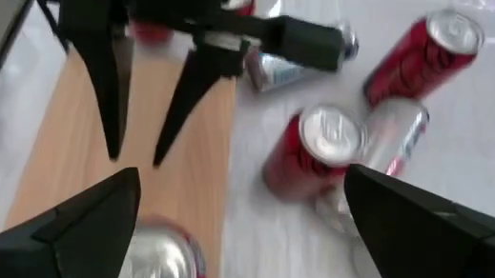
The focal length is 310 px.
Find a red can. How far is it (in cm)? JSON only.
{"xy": [436, 49], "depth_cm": 28.9}
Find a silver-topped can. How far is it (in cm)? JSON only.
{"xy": [273, 72], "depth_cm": 36.0}
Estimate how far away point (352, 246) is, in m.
0.323
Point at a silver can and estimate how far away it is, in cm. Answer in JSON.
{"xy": [398, 122], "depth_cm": 32.6}
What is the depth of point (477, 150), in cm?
37.6
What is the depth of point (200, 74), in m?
0.160
